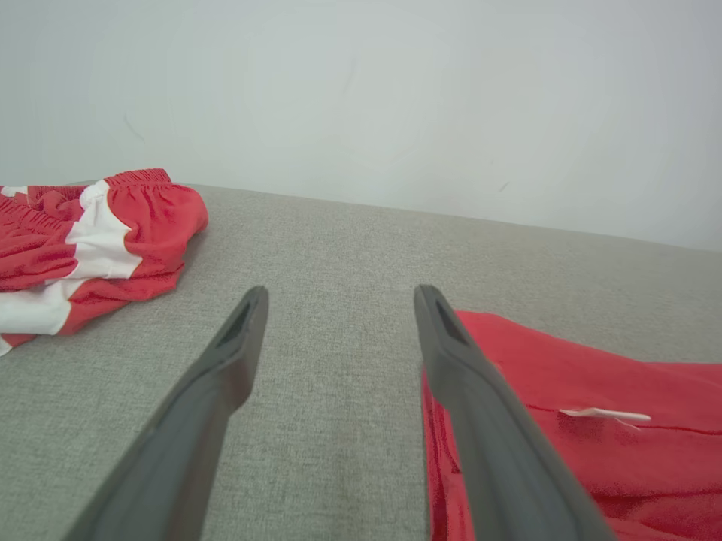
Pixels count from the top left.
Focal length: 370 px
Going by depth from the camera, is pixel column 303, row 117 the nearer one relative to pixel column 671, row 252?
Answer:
no
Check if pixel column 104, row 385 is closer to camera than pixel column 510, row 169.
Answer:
yes
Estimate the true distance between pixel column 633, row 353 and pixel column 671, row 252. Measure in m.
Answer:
0.276 m
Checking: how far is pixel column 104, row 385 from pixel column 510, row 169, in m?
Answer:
0.595 m
